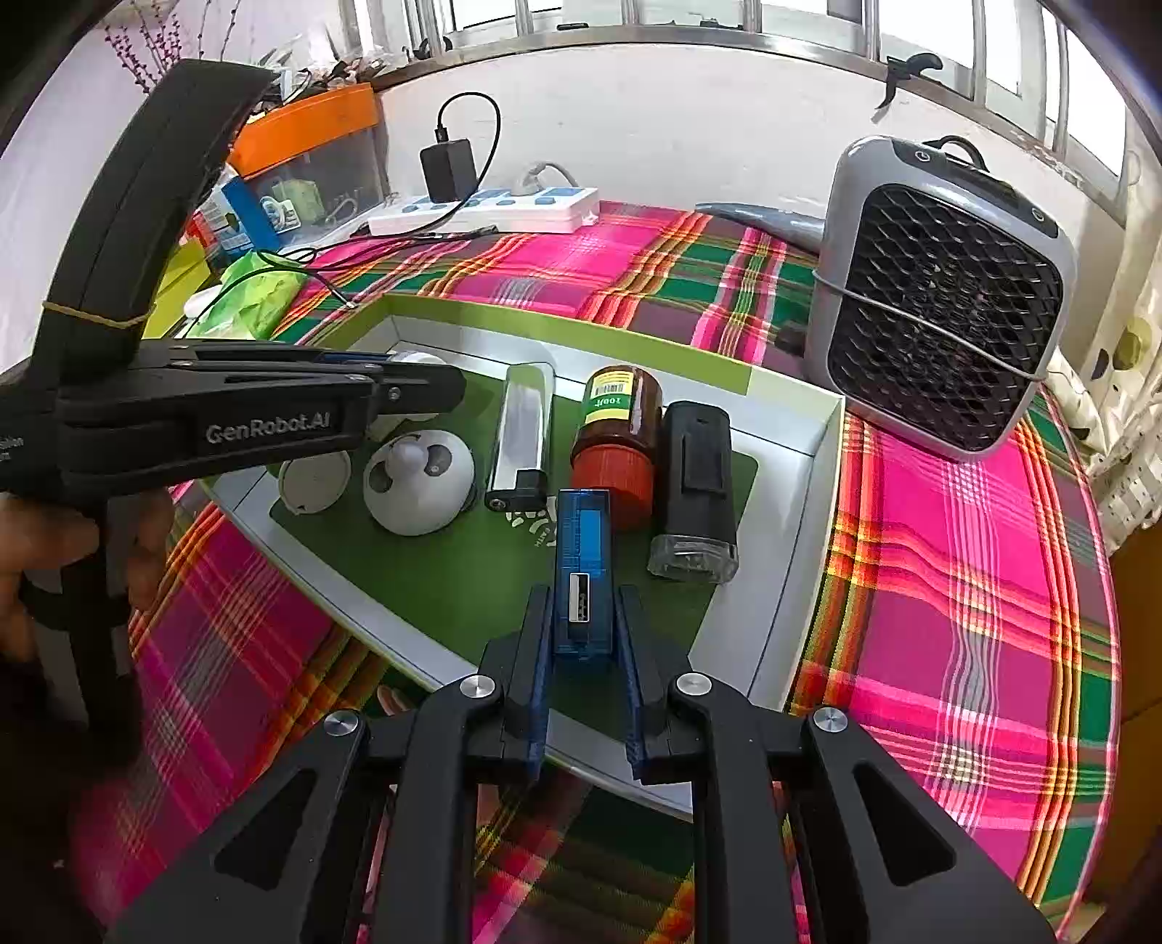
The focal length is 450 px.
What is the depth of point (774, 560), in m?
0.14
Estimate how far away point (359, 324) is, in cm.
21.5
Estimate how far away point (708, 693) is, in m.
0.07
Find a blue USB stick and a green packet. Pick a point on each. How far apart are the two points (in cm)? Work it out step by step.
Blue USB stick: at (581, 551), depth ≈ 12.0 cm
Green packet: at (254, 293), depth ≈ 28.3 cm
Gap in the image plane ≈ 33.5 cm
Depth gap = 28.3 - 12.0 = 16.3 cm
Distance = √(gap in the image plane² + depth gap²) = √(33.5² + 16.3²) = 37.3 cm
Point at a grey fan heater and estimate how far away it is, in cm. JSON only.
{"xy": [937, 298], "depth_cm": 11.7}
